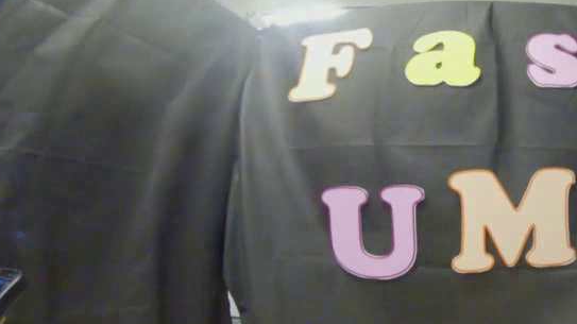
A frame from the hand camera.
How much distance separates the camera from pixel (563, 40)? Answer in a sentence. Its depth is about 84.4cm.
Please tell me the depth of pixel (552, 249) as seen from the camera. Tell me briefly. Roughly 67.8cm from the viewpoint.
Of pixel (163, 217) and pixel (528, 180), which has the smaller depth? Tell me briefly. pixel (528, 180)
